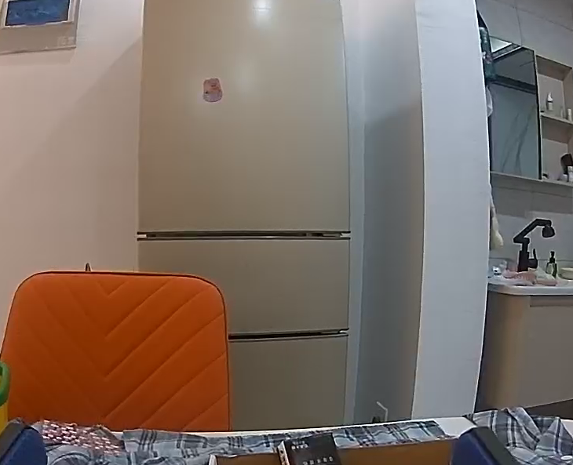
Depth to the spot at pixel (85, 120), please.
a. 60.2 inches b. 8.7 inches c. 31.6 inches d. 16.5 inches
a
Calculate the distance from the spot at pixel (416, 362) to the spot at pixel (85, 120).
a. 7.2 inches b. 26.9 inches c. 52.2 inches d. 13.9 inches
c
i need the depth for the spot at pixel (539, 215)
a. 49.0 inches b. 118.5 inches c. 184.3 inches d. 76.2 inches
d
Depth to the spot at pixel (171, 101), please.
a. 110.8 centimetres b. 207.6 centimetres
a
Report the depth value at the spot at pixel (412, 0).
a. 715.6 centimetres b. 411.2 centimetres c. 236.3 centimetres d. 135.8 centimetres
d
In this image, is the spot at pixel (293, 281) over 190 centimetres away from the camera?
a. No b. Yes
a
